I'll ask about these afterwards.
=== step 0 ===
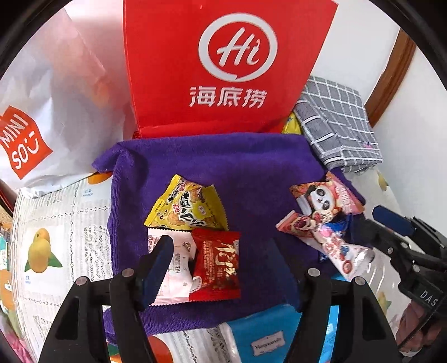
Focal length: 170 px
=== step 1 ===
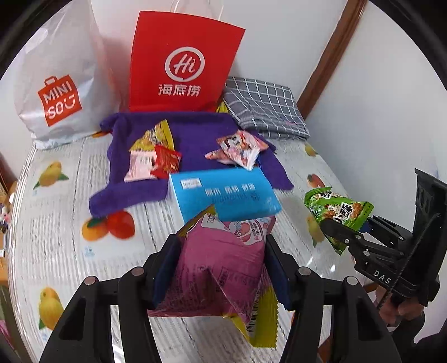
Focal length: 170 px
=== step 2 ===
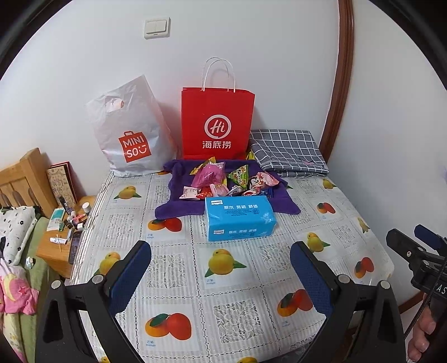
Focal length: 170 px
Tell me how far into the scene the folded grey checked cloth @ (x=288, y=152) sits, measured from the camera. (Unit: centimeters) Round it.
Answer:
Approximately 65 centimeters.
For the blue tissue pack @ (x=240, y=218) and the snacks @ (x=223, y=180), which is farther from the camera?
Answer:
The snacks.
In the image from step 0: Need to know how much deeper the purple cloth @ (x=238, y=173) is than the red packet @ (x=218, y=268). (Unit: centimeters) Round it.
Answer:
Approximately 9 centimeters.
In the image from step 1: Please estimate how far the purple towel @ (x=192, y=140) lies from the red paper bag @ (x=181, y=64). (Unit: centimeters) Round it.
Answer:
Approximately 17 centimeters.
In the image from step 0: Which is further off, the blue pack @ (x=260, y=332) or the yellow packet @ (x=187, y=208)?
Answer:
The yellow packet.
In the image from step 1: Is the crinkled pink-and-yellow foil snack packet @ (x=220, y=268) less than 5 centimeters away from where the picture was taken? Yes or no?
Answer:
No.
